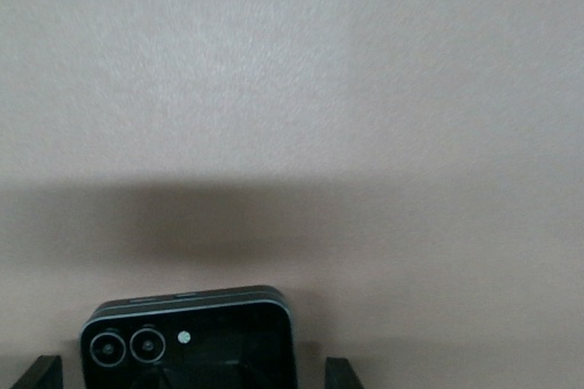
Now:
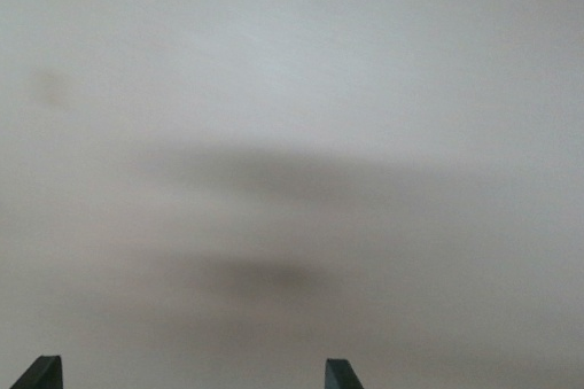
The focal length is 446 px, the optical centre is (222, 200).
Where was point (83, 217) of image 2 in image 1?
[183, 170]
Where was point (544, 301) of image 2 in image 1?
out of view
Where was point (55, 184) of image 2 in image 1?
[100, 97]
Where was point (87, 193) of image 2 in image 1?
[189, 104]
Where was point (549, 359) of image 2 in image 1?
out of view
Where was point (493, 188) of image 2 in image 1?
out of view
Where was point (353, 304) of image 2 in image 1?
out of view
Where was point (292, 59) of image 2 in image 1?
out of view
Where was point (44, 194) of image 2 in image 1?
[71, 130]
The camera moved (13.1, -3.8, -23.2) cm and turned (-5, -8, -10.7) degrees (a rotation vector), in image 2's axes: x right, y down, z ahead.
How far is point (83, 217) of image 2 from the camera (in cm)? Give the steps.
Same point in image 1: (183, 170)
Lens distortion: small
With the camera's turn undone = (183, 170) rotated by (5, 8, 10.7) degrees = (255, 130)
Disparity in x = 255 - 83 = 172 px
Pixels from centre = 255 - 222 = 33 px
Depth = (focal length × move right - pixels from centre × move ahead) / disparity = (446 × 13.1 - 33 × (-23.2)) / 172 = (5842.6 - (-765.6)) / 172 = 6608.2 / 172 = 38.4 cm
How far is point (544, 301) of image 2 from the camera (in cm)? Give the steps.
Same point in image 1: out of view, so can't triangulate
Estimated depth ≈ 33.8 cm
